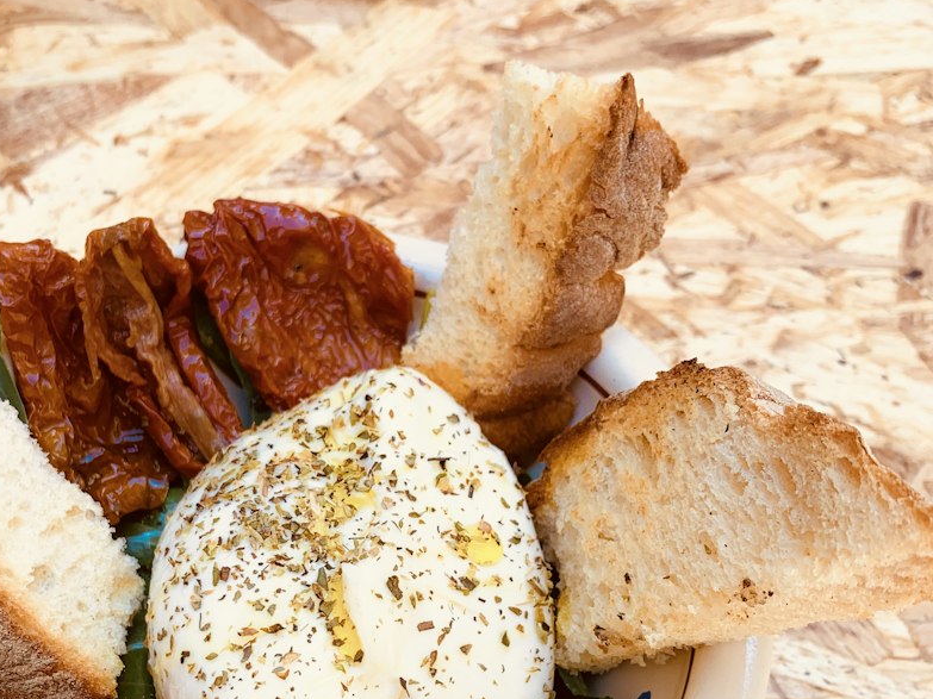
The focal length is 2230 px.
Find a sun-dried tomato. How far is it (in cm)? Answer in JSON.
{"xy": [74, 386], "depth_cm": 47.1}
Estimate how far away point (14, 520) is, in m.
0.425
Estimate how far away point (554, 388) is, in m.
0.463
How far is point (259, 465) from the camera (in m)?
0.446
